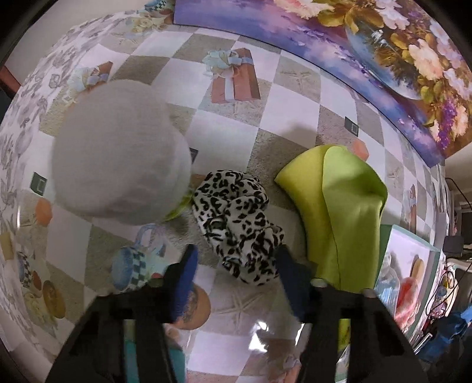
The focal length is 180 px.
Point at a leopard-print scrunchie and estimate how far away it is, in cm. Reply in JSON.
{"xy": [239, 227], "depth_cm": 11.4}
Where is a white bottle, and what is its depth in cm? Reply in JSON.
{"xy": [118, 159], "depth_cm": 4.4}
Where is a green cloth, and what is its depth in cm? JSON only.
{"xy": [345, 212], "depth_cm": 11.9}
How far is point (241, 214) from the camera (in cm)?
12.0
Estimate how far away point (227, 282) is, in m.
0.146
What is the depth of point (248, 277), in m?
0.127
